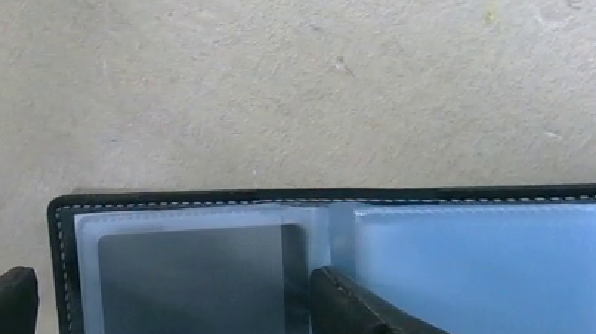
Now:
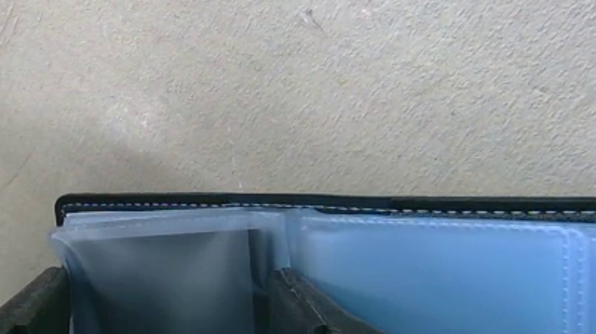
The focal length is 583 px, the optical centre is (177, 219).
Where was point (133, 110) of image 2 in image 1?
[141, 154]
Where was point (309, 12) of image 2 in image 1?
[341, 59]
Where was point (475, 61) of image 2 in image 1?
[499, 107]
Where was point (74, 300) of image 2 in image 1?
moved
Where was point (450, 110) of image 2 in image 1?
[476, 150]
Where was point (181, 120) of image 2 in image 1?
[198, 164]
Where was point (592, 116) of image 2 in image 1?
out of view
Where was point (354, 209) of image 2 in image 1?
moved
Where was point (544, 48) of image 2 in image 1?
[558, 97]
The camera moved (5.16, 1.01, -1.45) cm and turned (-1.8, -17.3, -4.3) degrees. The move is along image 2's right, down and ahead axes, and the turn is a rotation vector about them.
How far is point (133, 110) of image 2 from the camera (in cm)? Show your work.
Match in image 1: (141, 154)
Lens distortion: small
Without the rotation = (141, 154) rotated by (1.8, 17.3, 4.3) degrees = (326, 137)
Parallax in x = 326 - 133 = 193 px
Pixels from centre = 326 - 177 = 149 px
Depth = (focal length · move right - pixels from centre · move ahead) / parallax = (583 · 5.16 - 149 · (-1.45)) / 193 = (3008.28 - (-216.05)) / 193 = 3224.33 / 193 = 16.7 cm
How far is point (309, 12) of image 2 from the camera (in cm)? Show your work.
Match in image 1: (341, 59)
Lens distortion: small
Without the rotation = (341, 59) rotated by (1.8, 17.3, 4.3) degrees = (574, 35)
Parallax in x = 574 - 309 = 265 px
Pixels from centre = 574 - 177 = 397 px
Depth = (focal length · move right - pixels from centre · move ahead) / parallax = (583 · 5.16 - 397 · (-1.45)) / 265 = (3008.28 - (-575.65)) / 265 = 3583.93 / 265 = 13.5 cm
